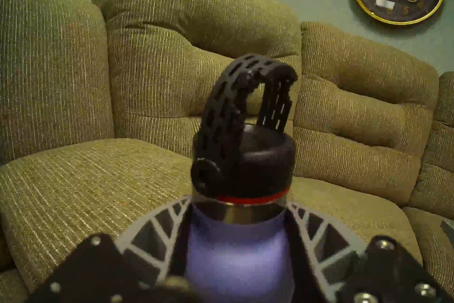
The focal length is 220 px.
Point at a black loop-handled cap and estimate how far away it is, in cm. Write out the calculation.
Pixel: (242, 161)
Edges: (239, 199), (252, 54)
Size in the image = √((252 - 239)² + (199 - 54)²) = 146 px
Physical size ≈ 6.1 cm
Distance = focal length × physical size / size in the image = 220 × 6.1 / 146 = 9.2 cm
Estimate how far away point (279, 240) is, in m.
0.107
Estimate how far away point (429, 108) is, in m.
0.914
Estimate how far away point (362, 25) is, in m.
1.332
